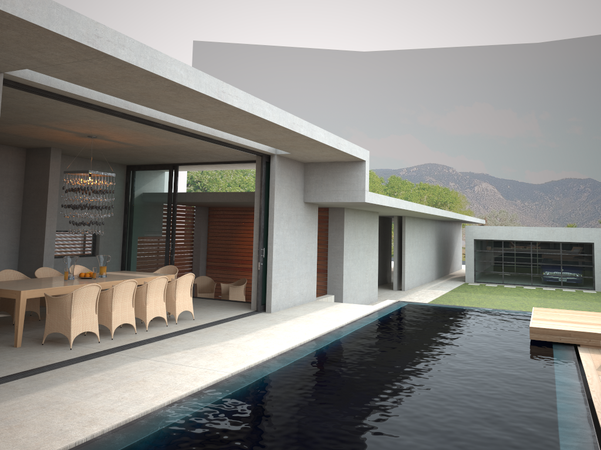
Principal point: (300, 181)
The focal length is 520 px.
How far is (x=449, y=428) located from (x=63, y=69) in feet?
16.5

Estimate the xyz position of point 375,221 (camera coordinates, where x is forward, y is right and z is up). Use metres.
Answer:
(17.13, 2.47, -1.33)

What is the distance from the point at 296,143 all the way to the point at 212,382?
15.7 ft

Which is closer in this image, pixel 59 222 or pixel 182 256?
pixel 59 222

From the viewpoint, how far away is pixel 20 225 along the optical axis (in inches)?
425

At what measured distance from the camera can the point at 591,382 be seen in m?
6.15

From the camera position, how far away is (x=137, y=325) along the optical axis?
8775 millimetres

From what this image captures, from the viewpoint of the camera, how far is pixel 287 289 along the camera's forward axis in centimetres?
1125

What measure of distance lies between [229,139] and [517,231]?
19394 mm

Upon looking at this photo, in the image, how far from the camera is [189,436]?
4303mm

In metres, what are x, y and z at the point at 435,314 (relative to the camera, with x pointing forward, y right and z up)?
(10.90, 2.83, -2.81)

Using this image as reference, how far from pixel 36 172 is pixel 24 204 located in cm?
72

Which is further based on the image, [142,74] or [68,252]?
[68,252]

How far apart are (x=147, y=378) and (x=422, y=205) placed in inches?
489

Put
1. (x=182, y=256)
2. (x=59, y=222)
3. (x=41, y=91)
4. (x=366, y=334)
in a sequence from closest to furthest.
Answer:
(x=41, y=91) → (x=366, y=334) → (x=59, y=222) → (x=182, y=256)

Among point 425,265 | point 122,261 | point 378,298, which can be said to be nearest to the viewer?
point 122,261

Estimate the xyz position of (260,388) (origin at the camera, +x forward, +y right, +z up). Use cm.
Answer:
(562, -44, -225)

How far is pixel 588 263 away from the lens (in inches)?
917

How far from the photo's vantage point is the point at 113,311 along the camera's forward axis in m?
7.74

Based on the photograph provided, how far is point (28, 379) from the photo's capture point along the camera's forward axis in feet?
18.7

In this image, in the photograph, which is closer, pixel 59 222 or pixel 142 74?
pixel 142 74

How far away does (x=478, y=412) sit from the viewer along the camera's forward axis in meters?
5.05

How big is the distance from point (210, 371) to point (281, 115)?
3.74 m
